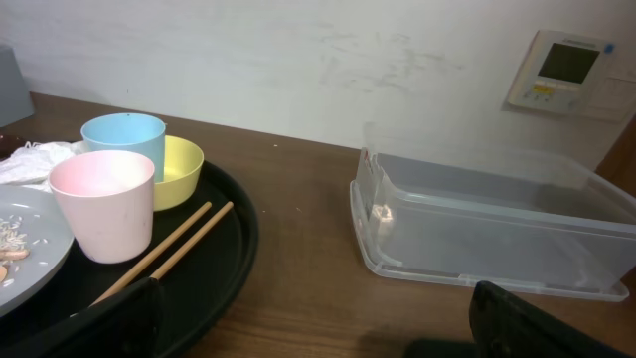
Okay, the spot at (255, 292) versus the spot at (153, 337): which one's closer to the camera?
the spot at (153, 337)

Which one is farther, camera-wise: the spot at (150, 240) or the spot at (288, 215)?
the spot at (288, 215)

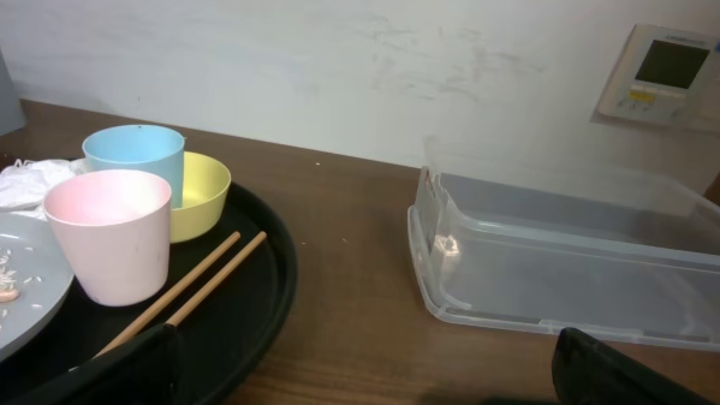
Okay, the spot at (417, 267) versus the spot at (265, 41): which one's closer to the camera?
the spot at (417, 267)

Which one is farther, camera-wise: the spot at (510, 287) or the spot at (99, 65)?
the spot at (99, 65)

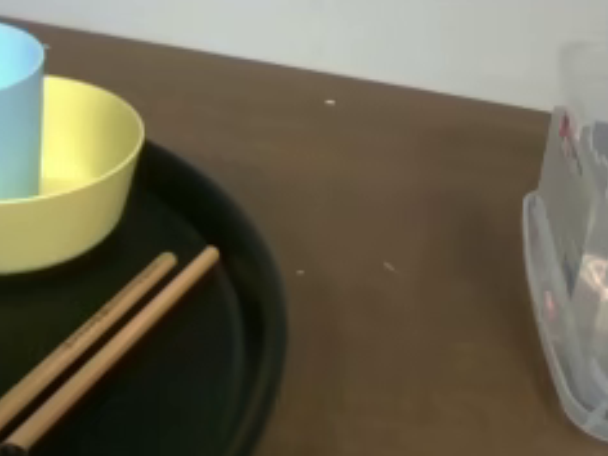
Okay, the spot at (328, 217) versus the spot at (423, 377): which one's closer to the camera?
the spot at (423, 377)

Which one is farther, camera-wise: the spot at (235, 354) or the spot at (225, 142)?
the spot at (225, 142)

